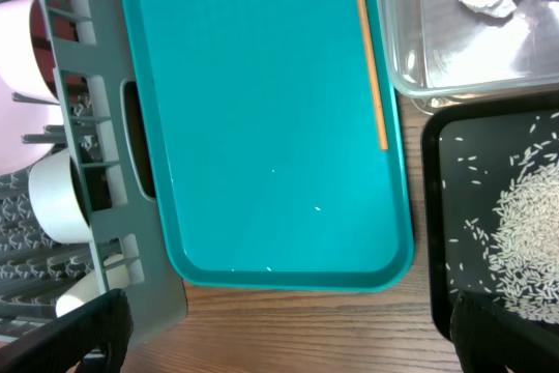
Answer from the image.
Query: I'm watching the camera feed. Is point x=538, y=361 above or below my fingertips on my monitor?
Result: below
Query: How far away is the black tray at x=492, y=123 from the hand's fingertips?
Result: roughly 0.246 metres
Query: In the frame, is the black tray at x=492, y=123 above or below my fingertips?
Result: above
